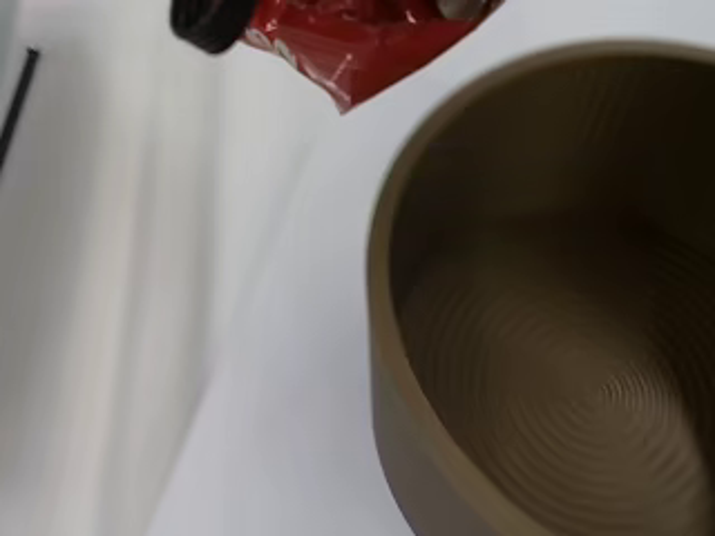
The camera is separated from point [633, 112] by 0.225 m.
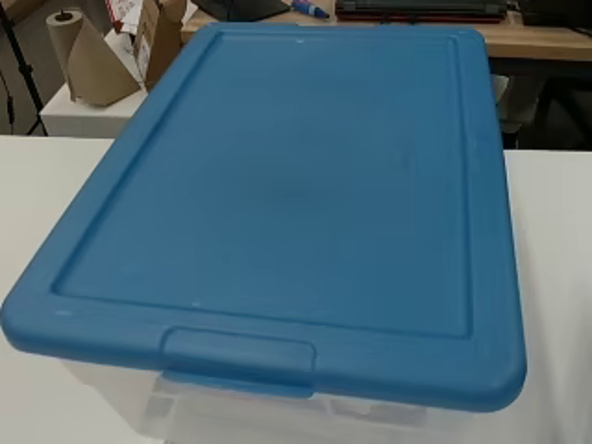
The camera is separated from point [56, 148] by 0.790 m.
